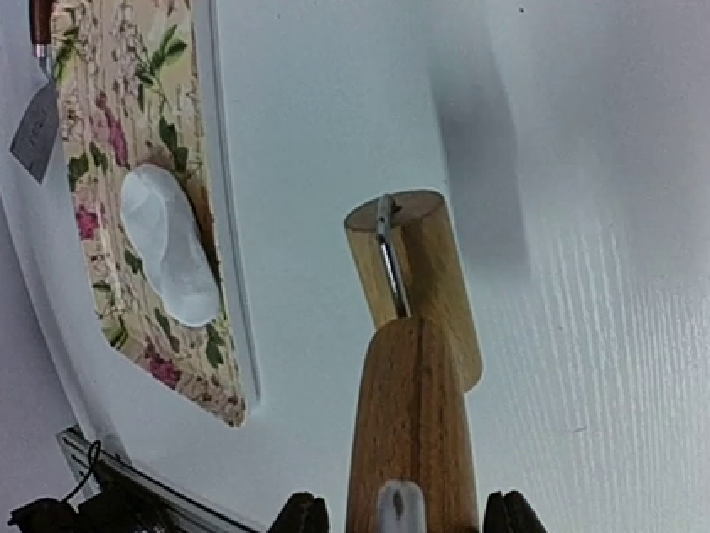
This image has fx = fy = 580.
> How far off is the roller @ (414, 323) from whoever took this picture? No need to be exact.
0.13 metres
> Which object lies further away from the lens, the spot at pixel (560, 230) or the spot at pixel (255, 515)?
the spot at pixel (255, 515)
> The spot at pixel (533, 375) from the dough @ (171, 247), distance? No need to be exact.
0.22 metres
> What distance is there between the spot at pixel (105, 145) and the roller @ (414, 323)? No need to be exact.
0.35 metres
